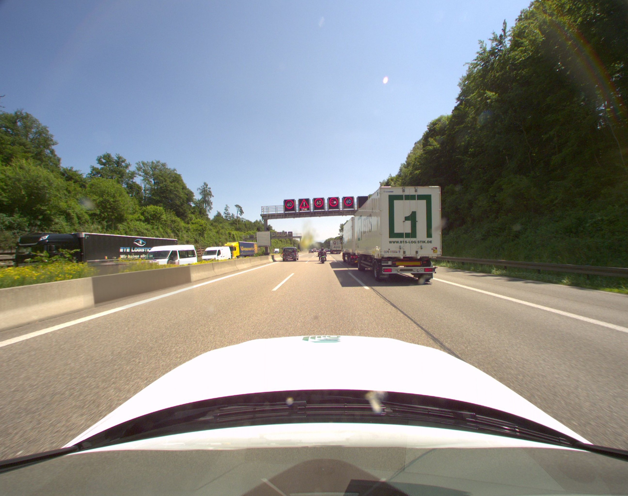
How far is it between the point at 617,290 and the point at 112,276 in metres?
16.0

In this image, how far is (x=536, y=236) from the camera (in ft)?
52.5

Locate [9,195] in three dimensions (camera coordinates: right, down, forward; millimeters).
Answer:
(-29459, -4835, 22429)

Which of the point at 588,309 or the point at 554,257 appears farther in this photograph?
the point at 554,257

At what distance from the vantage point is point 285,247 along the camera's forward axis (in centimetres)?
2961

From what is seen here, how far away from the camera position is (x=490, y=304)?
20.2 feet

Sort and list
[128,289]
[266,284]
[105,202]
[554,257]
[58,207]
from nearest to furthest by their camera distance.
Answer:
[128,289], [266,284], [554,257], [58,207], [105,202]

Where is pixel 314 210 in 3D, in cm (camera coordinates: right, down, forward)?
(-55, -455, 3014)

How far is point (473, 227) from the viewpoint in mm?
25585

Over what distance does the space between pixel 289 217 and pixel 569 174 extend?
1033 inches

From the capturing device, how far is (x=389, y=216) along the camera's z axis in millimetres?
9154

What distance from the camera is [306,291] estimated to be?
8.37 m

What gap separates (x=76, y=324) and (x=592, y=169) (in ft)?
91.1

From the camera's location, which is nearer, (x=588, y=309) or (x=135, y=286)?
(x=588, y=309)

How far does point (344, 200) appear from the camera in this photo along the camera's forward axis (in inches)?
1193

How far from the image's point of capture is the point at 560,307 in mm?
5722

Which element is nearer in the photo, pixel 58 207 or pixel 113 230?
pixel 58 207

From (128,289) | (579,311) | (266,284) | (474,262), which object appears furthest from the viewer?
(474,262)

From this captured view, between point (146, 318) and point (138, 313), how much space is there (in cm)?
70

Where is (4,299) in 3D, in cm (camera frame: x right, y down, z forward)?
(-646, 107, 483)

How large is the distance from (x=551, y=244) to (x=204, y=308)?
18.5 metres

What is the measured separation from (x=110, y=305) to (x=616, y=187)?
81.7 feet

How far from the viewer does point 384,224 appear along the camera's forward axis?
30.0ft
